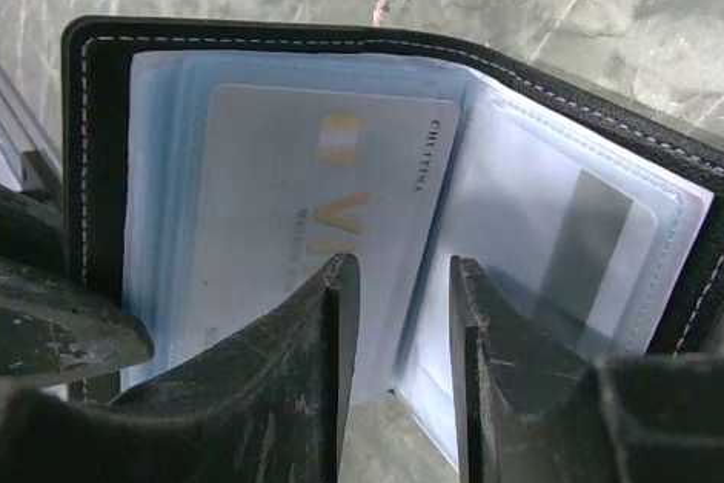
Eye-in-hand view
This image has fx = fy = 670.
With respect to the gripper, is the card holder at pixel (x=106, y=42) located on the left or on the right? left
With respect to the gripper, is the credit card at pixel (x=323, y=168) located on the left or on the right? left
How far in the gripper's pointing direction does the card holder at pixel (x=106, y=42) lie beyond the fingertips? 1.2 centimeters
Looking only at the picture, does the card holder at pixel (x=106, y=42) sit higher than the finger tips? yes
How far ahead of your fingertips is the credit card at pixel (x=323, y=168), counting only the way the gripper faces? 1.3 centimeters
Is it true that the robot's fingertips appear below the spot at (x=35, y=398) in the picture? no
